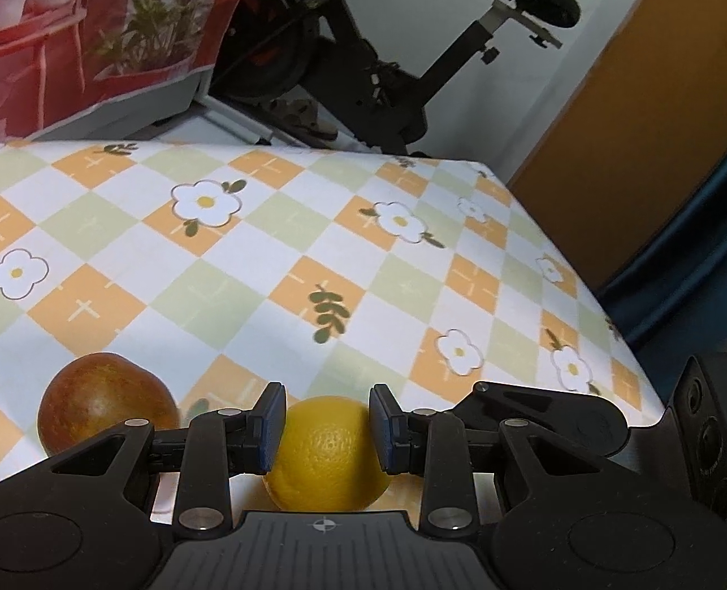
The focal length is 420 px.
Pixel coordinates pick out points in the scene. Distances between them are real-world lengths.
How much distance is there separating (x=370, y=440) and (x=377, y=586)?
10.5 centimetres

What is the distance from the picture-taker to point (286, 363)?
255mm

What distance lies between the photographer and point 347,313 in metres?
0.30

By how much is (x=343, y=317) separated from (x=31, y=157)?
0.969 ft

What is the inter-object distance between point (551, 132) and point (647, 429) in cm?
71.3

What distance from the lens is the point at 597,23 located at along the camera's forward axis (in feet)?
3.10

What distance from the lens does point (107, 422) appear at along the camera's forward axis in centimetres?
13.7

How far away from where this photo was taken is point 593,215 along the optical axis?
2.562 feet

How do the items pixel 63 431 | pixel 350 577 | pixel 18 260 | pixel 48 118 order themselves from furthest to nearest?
pixel 48 118
pixel 18 260
pixel 63 431
pixel 350 577

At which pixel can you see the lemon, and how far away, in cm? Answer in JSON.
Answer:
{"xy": [328, 455], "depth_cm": 14.4}

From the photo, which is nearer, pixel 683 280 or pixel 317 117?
pixel 683 280

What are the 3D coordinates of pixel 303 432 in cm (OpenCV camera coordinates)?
(-2.1, 5.1, 14.9)

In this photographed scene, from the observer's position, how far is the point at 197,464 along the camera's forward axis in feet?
0.25

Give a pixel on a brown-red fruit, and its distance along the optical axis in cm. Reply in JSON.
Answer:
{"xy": [108, 402], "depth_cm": 14.0}

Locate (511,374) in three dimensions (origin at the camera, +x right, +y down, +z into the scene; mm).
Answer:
(124, 65, 333)

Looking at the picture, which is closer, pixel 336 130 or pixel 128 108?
pixel 128 108

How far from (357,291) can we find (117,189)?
0.671ft

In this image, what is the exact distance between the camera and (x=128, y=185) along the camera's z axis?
289 millimetres

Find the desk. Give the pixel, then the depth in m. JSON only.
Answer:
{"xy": [221, 297], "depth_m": 0.264}

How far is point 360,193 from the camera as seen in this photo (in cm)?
40.4
